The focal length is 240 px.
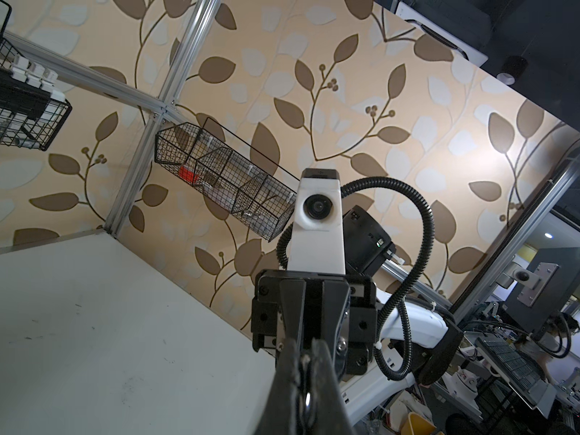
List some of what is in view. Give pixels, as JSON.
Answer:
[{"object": "ring", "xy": [307, 401]}]

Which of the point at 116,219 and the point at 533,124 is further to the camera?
the point at 116,219

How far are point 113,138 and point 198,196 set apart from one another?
0.842ft

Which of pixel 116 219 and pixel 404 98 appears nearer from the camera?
pixel 404 98

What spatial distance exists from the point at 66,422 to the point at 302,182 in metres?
0.533

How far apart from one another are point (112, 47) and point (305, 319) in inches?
28.40

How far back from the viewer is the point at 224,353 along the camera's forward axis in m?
0.656

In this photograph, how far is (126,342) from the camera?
55.3cm

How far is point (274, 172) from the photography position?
72.0cm

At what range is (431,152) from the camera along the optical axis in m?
0.631

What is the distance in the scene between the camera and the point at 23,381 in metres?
0.422

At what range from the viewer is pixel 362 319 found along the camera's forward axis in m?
0.193

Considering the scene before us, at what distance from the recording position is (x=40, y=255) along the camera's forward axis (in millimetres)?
626

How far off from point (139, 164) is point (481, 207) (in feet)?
3.331

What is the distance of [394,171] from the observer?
65.8cm

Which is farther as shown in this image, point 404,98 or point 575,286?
point 404,98

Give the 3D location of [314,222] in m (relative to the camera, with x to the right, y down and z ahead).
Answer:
(0.019, 0.003, 0.176)

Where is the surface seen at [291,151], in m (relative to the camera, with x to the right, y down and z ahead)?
(0.008, -0.182, 0.715)
